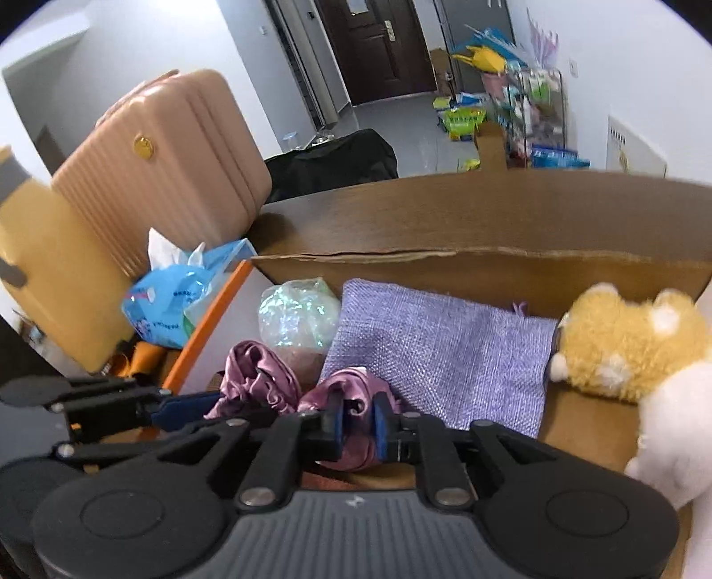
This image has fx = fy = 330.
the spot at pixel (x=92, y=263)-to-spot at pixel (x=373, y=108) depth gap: 126 inches.
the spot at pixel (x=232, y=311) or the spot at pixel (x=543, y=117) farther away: The spot at pixel (x=543, y=117).
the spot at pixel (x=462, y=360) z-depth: 7 inches.
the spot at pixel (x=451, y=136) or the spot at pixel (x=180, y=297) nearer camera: The spot at pixel (x=180, y=297).
